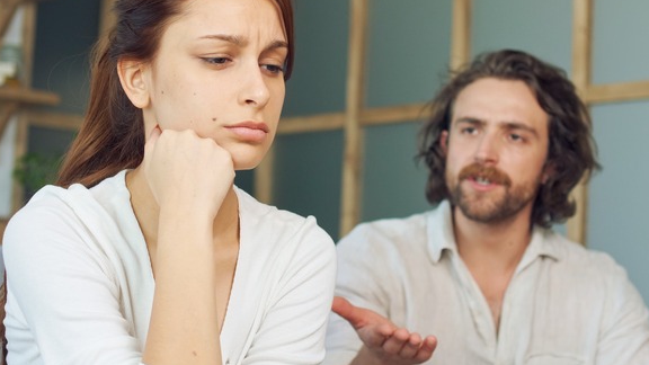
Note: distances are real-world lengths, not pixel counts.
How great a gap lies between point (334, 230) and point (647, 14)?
180cm

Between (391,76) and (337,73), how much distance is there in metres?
0.40

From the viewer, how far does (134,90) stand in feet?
4.66

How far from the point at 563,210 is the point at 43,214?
1.59m

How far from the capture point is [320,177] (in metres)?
5.06

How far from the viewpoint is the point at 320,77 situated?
16.8ft

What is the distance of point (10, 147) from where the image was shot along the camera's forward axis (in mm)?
5375

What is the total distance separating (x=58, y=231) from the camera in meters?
1.26

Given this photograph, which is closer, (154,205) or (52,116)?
(154,205)

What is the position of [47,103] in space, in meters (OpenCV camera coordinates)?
(-1.35, -0.39, 5.25)

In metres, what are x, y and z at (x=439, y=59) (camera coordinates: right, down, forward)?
(0.49, -0.52, 4.51)

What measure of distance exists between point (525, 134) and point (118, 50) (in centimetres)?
129

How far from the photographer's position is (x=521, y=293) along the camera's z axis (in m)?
2.27

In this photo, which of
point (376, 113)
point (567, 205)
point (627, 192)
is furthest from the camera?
point (376, 113)

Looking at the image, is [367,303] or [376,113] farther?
[376,113]

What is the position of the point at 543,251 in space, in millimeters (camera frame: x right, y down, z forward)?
(480, 152, 2343)

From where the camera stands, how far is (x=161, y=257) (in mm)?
1201

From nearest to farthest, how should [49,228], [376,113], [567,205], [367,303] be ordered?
[49,228] → [367,303] → [567,205] → [376,113]

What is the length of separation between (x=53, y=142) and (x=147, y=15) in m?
4.30

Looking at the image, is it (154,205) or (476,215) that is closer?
(154,205)

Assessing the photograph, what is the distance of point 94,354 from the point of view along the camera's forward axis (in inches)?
46.0

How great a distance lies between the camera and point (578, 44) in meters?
3.93

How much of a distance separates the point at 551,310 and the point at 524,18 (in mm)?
2127
